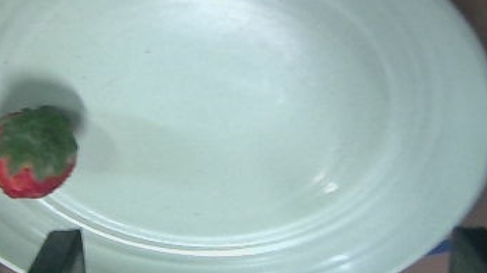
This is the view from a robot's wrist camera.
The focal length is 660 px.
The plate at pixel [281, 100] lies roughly 7.7 cm from the fingertips.
